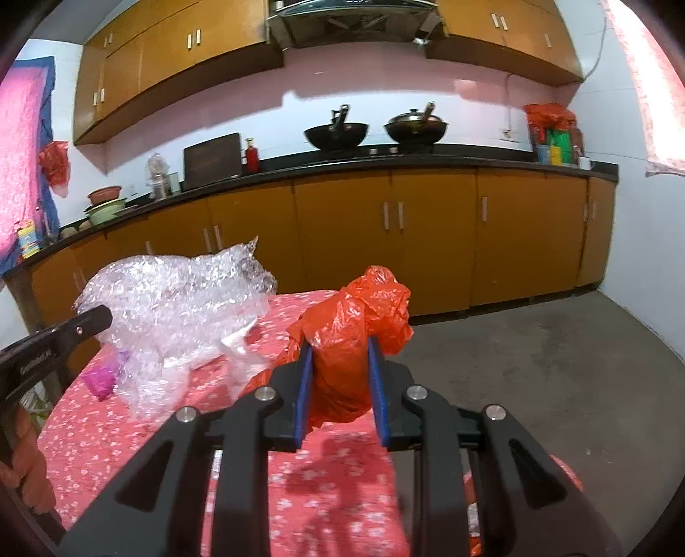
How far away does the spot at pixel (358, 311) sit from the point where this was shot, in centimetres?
~11.6 cm

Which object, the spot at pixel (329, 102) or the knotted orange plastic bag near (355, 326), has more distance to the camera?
The spot at pixel (329, 102)

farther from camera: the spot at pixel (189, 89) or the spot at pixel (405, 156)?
The spot at pixel (189, 89)

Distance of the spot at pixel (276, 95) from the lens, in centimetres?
~126.8 cm

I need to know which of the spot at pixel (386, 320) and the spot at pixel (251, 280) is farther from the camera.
The spot at pixel (251, 280)

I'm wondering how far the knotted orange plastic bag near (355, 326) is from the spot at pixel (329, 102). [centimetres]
~158.6 cm

